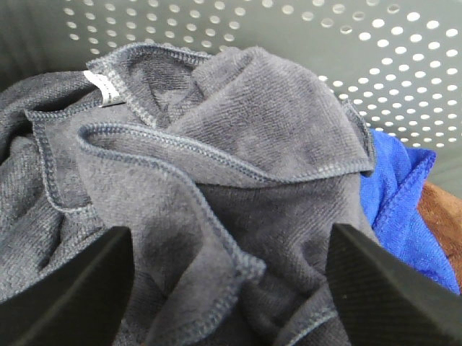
**Give me the fingertip distance to the blue cloth at pixel column 390, row 192. I need it in centimetres. Use a full sentence.**
The gap from the gripper tips to the blue cloth at pixel column 390, row 192 is around 13.1 cm.

**What is the fingertip distance to the brown cloth at pixel column 440, row 208 in centimetres? Use a full sentence.**
The brown cloth at pixel column 440, row 208 is located 18.2 cm from the end effector's fingertips.

